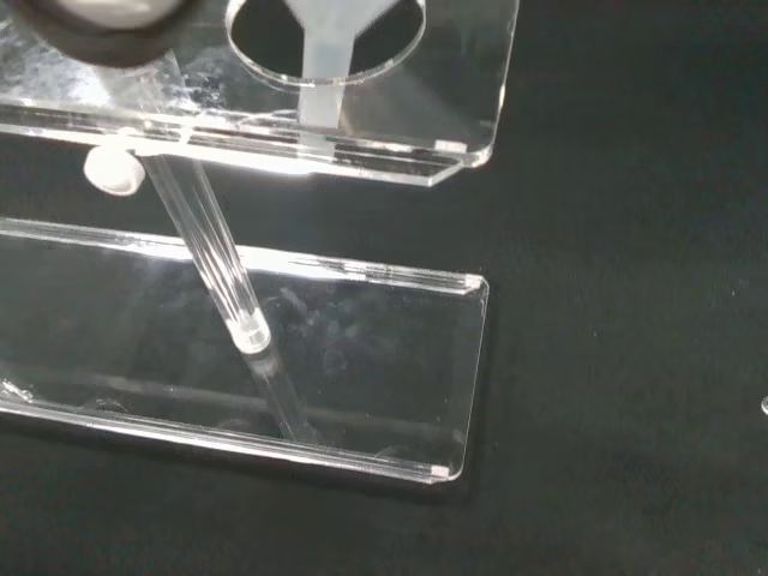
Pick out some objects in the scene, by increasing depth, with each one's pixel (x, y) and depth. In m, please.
clear glass tube: [183, 185], 0.229 m
clear acrylic rack: [201, 339], 0.331 m

